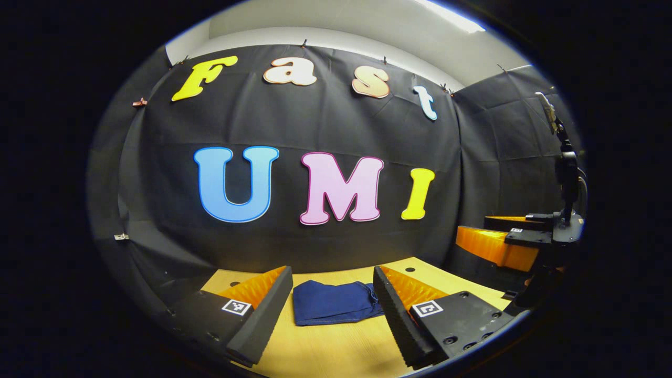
Q1. Let me know the depth of the surface at (228, 112). I need it in cm. Reply in plain English.
A1. Approximately 46.4 centimeters.

Q2. Let me know the depth of the surface at (466, 176). I need it in cm. Reply in plain English.
A2. Approximately 81.9 centimeters.

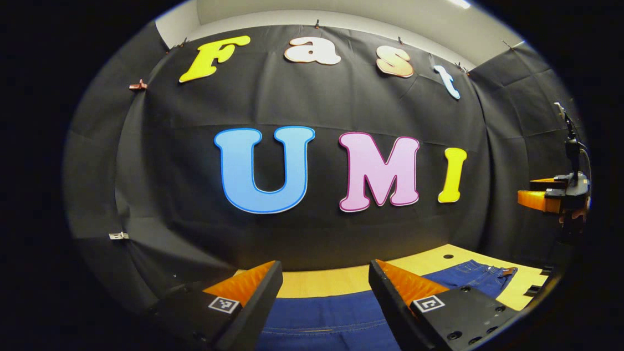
Q3. Let me know the depth of the surface at (453, 266). I need it in cm. Reply in plain English.
A3. Approximately 43.8 centimeters.

Q4. Let me know the depth of the surface at (431, 256). I need it in cm. Reply in plain English.
A4. Approximately 58.4 centimeters.

